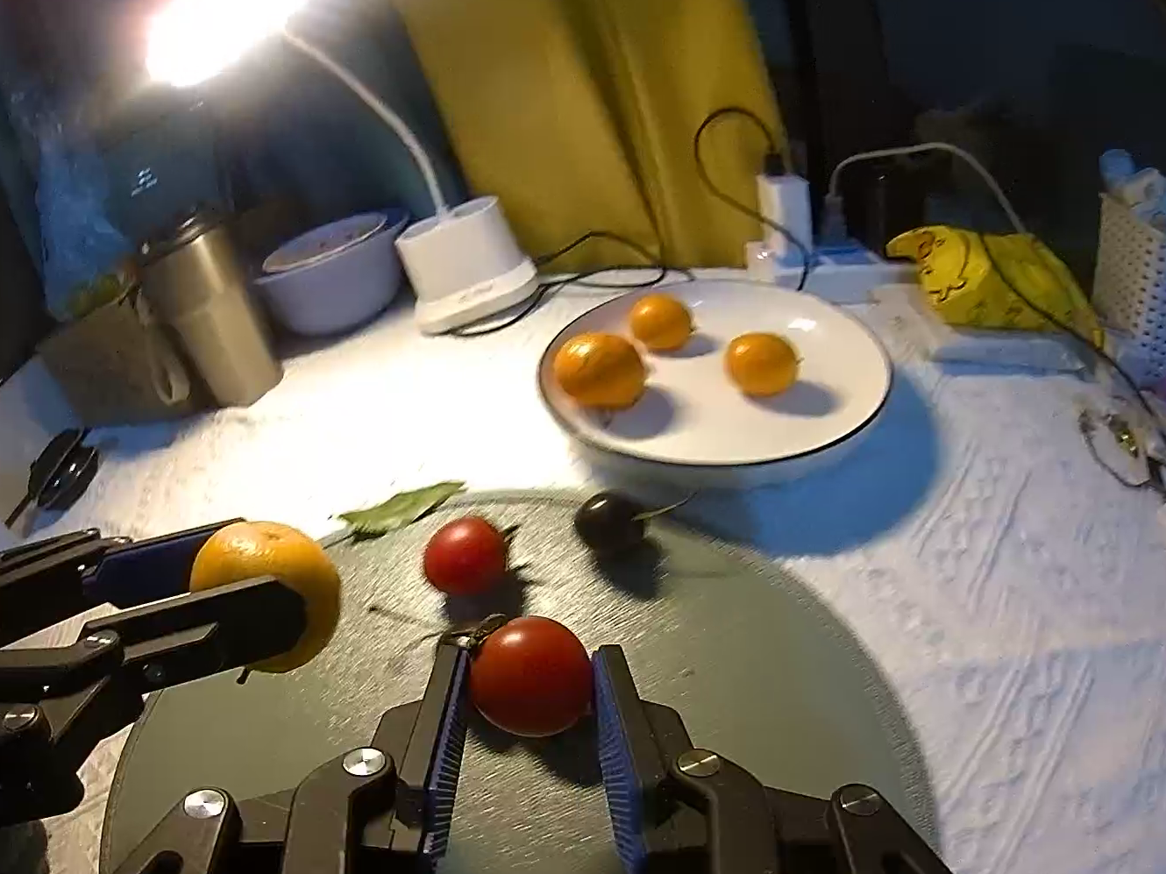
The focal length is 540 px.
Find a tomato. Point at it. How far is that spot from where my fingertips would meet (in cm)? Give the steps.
Where the fingertips would meet: pixel (534, 667), depth ~ 12.9 cm
Tomato: pixel (533, 675), depth ~ 11.0 cm
Forward = object depth - fingertip depth = 11.0 - 12.9 = -1.9 cm
Right of the fingertips ~ 0.0 cm
Down from the fingertips ~ -0.4 cm
Total distance = sqrt(forward**2 + right**2 + down**2) = sqrt((-1.9)**2 + 0.0**2 + (-0.4)**2) = 1.9 cm
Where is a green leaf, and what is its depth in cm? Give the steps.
Pixel: (401, 509)
Opposite edges: (350, 528), (464, 487)
Apparent size = sqrt((464 - 350)**2 + (528 - 487)**2) = 121 px
Actual size ~ 5.8 cm
Depth = focal length * actual size / apparent size = 540 * 5.8 / 121 = 25.9 cm
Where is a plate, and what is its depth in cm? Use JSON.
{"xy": [693, 429], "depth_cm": 24.5}
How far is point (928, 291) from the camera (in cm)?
24.3
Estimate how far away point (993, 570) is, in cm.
15.4
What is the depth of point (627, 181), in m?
0.356
